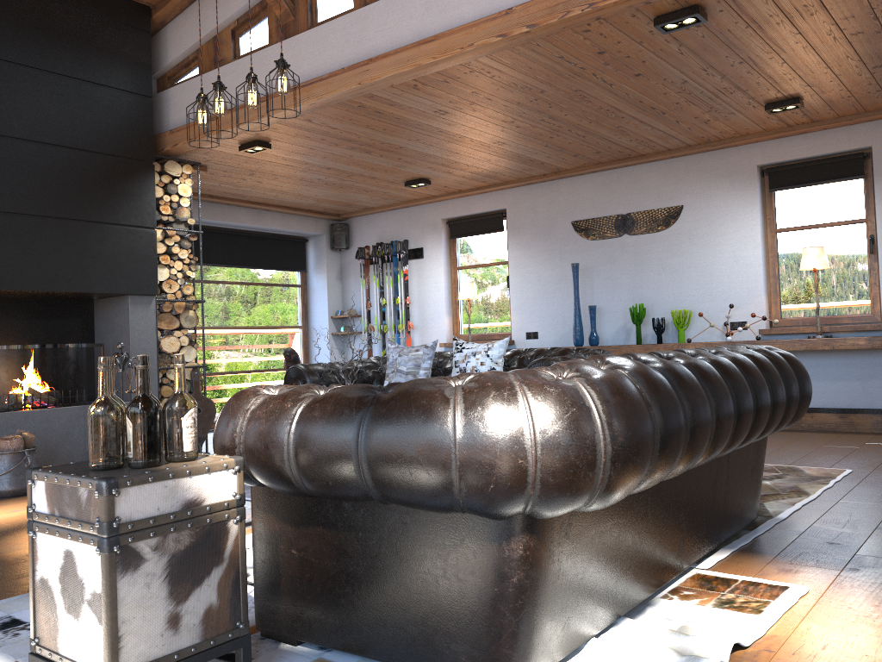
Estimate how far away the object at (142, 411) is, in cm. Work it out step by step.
Edge pixels: (142, 354), (144, 467)
Real span ≈ 29.2 cm
Apparent span = sqrt((144 - 142)^2 + (467 - 354)^2) = 113 px
Focal length ≈ 760 px
Distance from the camera = focal length * real span / apparent span = 760 * 29.2 / 113 = 196.4 cm
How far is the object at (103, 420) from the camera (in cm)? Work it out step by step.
Edge pixels: (104, 356), (106, 469)
Real span ≈ 29.0 cm
Apparent span = sqrt((106 - 104)^2 + (469 - 356)^2) = 113 px
Distance from the camera = focal length * real span / apparent span = 760 * 29.0 / 113 = 195.0 cm
